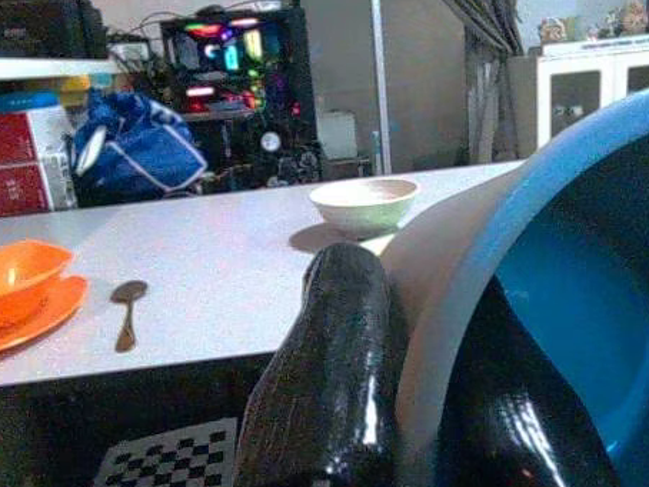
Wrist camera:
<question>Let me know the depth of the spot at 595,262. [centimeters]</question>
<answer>13.1 centimeters</answer>
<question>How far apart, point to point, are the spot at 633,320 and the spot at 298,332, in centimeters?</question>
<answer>9.6 centimeters</answer>
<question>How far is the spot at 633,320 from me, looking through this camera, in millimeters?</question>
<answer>131 millimeters</answer>
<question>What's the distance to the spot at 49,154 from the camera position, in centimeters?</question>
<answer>117.7 centimeters</answer>
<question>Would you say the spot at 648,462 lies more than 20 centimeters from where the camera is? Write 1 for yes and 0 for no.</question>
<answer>0</answer>
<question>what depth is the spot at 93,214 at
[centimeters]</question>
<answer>107.1 centimeters</answer>
